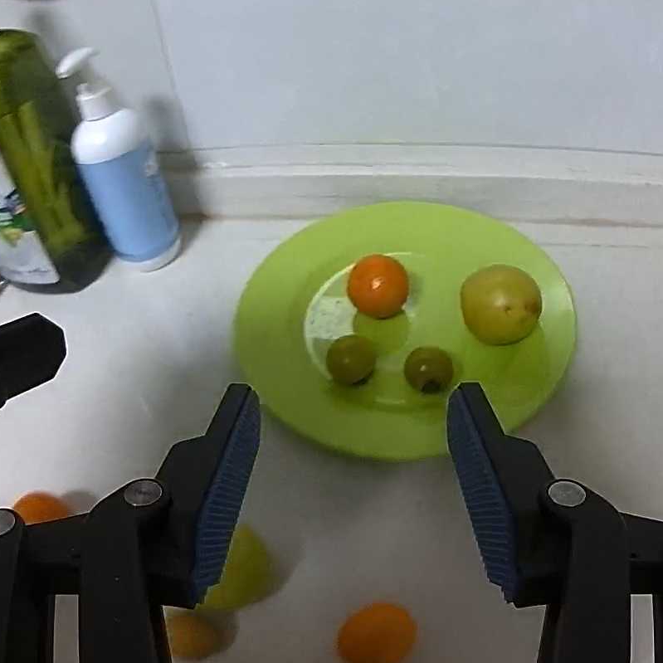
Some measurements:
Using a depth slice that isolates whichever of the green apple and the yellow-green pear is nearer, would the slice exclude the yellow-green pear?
yes
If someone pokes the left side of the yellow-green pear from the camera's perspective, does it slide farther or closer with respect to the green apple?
farther
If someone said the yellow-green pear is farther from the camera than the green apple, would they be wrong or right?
right
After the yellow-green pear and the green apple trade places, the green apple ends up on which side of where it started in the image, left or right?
right
